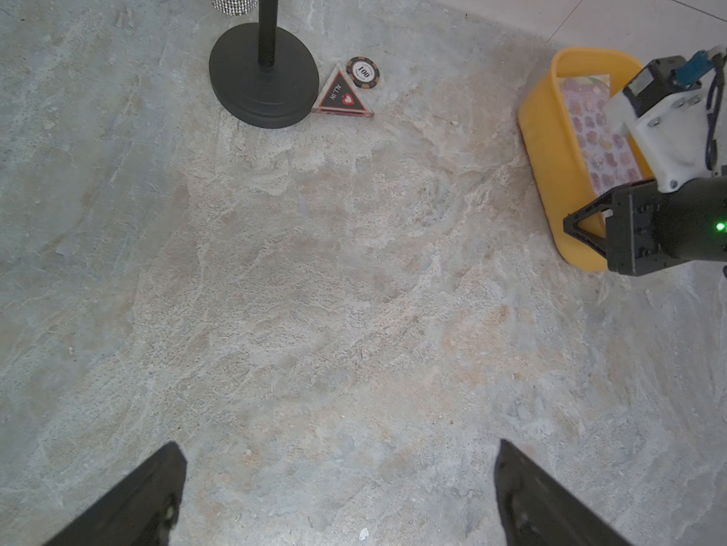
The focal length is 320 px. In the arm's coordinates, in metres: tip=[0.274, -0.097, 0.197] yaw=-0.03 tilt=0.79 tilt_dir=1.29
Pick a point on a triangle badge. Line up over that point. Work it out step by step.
Triangle badge: at (338, 98)
Where the gripper would land: (289, 398)
Offset right in the picture: about 0.038 m
Offset up in the picture: about 0.283 m
Picture right, in the arm's axes = (cos(yaw), sin(yaw)) = (cos(-0.03), sin(-0.03)) = (1.000, -0.030)
Picture up, in the arm's axes = (-sin(yaw), cos(yaw)) = (0.030, 1.000)
Move = offset right * picture right + offset up * picture up = 0.038 * (1.000, -0.030) + 0.283 * (0.030, 1.000) = (0.046, 0.282) m
New position = tip + move = (0.274, -0.097) + (0.046, 0.282) = (0.320, 0.185) m
Length of the move = sqrt(0.046^2 + 0.282^2) = 0.286 m
Lined up before the move (within 0.02 m)? 0.286 >= 0.02, so no
